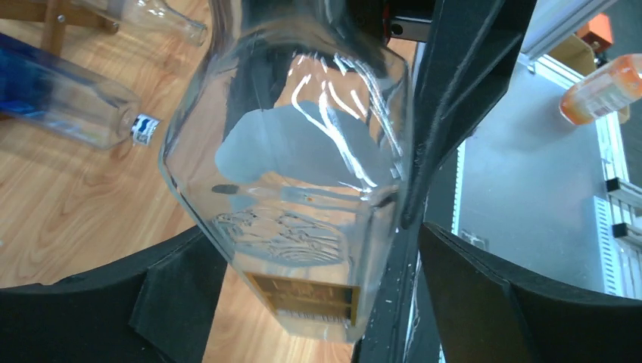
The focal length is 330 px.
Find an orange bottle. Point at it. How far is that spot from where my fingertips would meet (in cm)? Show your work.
Where the fingertips would meet: at (325, 225), depth: about 14.9 cm
Orange bottle: at (606, 86), depth: about 66.9 cm
Forward = object depth - fingertip depth = 66.9 - 14.9 = 52.0 cm
Right of the fingertips: about 58.1 cm
Down from the fingertips: about -22.2 cm
Straight-line distance = sqrt(forward^2 + right^2 + down^2) = sqrt(52.0^2 + 58.1^2 + (-22.2)^2) = 81.1 cm
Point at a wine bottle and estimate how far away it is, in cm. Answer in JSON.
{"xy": [303, 151], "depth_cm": 7.3}
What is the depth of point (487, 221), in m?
0.564
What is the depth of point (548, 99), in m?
0.762
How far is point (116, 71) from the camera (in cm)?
43.6
